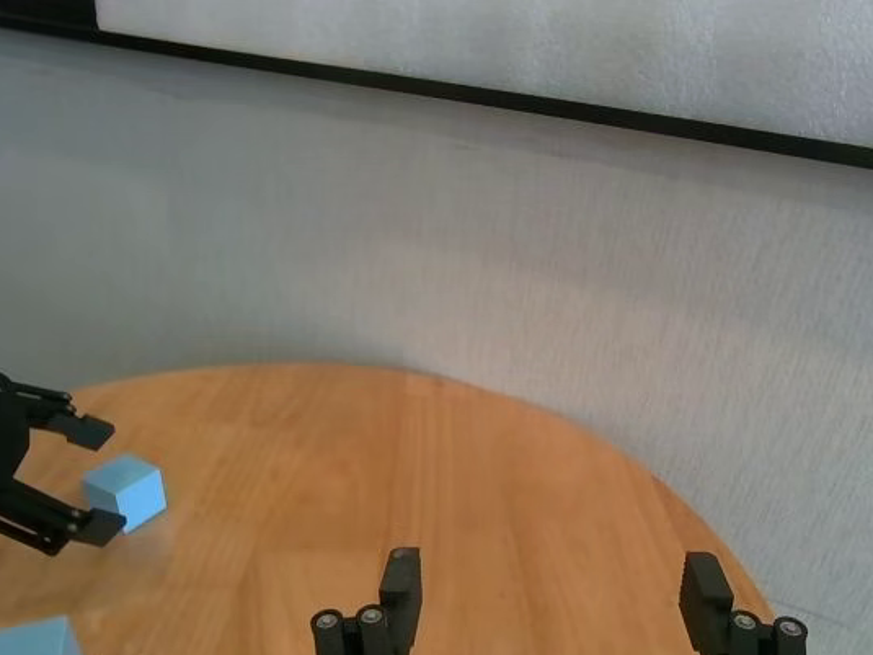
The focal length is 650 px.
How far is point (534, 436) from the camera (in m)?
0.53
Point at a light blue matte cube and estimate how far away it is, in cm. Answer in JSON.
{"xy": [124, 489], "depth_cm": 37.2}
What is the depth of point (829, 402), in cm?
46.6
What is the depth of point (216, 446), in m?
0.47
